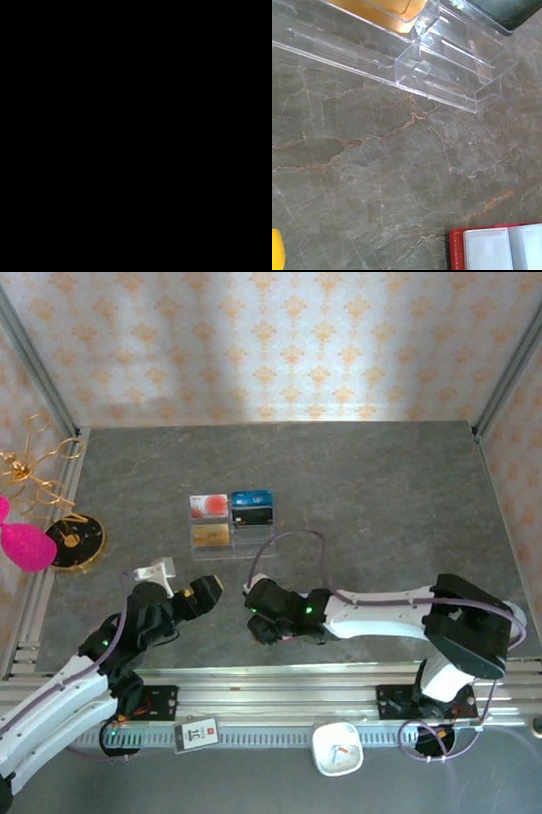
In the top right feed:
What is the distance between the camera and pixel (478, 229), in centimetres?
Depth: 23.6 cm.
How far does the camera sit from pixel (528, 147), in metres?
Around 0.339 m.
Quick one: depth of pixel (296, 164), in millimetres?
Around 170 mm.
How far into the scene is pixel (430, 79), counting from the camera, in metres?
Estimated at 0.262 m.
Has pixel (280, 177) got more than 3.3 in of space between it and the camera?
Yes
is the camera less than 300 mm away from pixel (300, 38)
Yes
